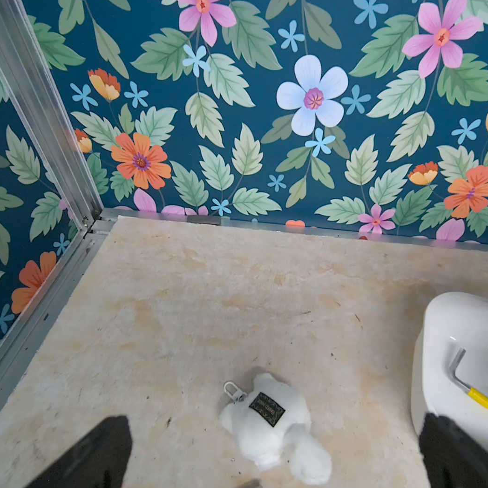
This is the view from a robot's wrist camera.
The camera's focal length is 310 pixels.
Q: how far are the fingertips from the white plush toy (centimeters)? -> That's about 19.7 cm.
